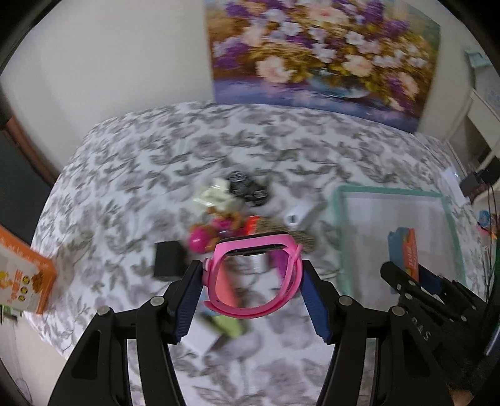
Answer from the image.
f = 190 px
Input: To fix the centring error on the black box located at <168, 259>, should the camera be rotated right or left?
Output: left
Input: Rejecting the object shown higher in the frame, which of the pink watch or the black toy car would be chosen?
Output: the pink watch
